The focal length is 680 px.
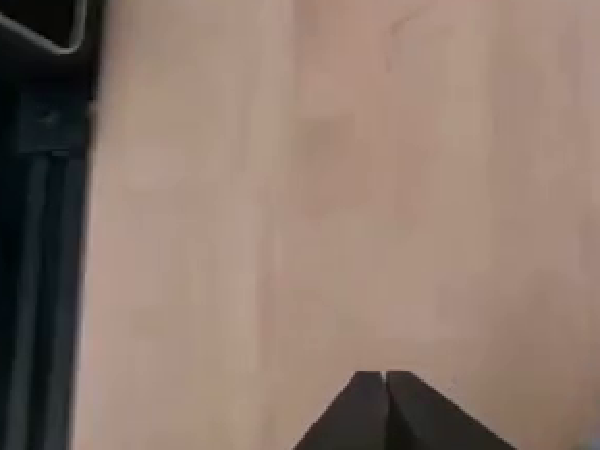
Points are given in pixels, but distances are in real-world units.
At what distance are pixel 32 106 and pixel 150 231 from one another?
0.05 m

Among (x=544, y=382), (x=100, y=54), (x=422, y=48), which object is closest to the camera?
(x=544, y=382)

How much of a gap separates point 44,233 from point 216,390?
0.214 feet

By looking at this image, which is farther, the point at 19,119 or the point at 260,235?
the point at 19,119

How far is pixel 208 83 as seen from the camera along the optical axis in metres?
0.17

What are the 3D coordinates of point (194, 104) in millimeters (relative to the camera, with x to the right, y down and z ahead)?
(-26, -29, 171)

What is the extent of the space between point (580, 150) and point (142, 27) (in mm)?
114

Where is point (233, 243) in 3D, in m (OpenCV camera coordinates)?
(-0.015, 0.005, 0.159)

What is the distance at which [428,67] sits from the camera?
15.0 cm

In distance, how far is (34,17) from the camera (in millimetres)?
166

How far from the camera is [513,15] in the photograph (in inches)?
5.75

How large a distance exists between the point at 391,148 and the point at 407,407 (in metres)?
0.08

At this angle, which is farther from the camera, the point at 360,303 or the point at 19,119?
the point at 19,119

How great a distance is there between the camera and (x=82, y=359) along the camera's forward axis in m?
0.17

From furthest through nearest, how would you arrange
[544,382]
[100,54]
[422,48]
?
[100,54] > [422,48] > [544,382]

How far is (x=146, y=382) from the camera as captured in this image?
0.16 metres

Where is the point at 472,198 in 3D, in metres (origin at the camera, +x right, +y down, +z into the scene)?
(0.036, -0.005, 0.141)

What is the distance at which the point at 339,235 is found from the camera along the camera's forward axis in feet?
0.49

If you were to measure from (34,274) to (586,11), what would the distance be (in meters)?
0.15

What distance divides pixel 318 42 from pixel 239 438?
3.68 inches

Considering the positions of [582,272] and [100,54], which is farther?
[100,54]

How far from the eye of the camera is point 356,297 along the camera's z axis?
5.70 inches

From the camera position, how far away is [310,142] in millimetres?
157
